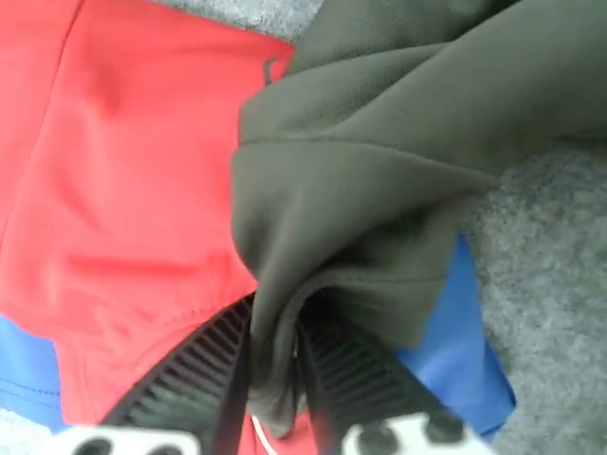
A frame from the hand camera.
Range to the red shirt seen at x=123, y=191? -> about 0.132 m
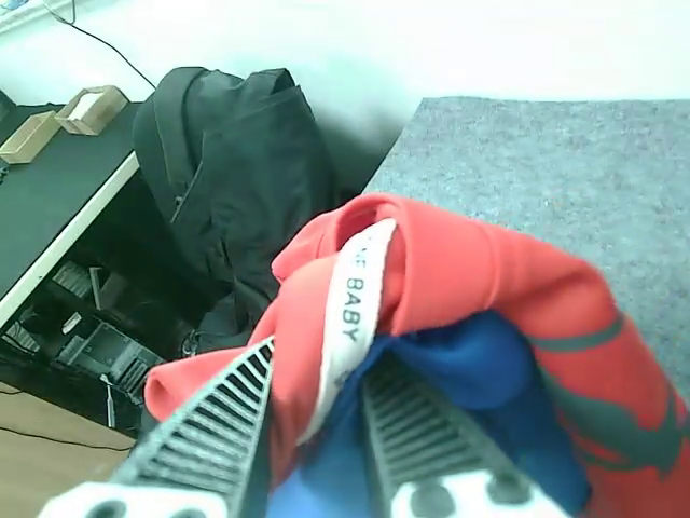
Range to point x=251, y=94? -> about 0.519 m
